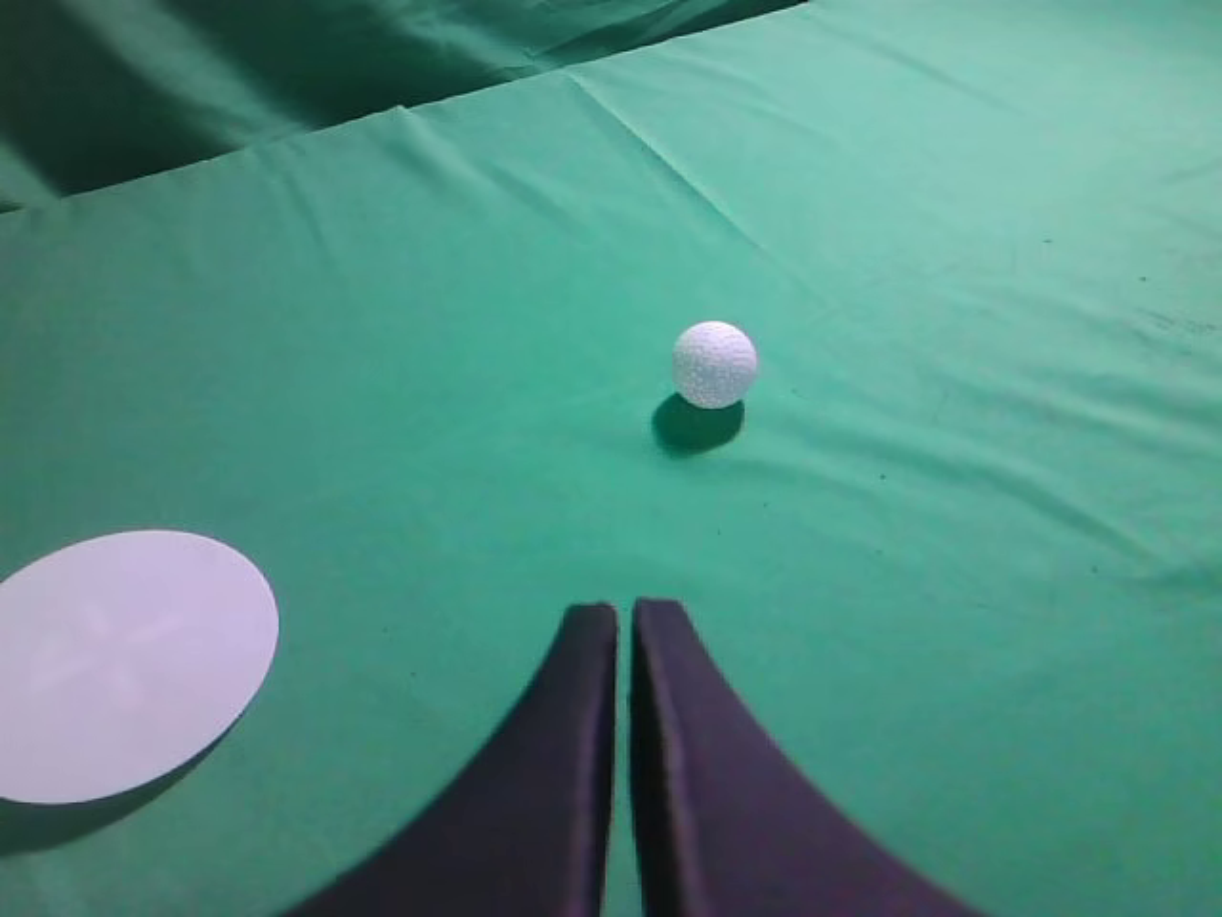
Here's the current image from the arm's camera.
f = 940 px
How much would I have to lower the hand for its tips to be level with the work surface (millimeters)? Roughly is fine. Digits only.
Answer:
197
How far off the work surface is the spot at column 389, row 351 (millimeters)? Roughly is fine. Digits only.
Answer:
0
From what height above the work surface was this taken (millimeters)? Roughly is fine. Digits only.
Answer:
302
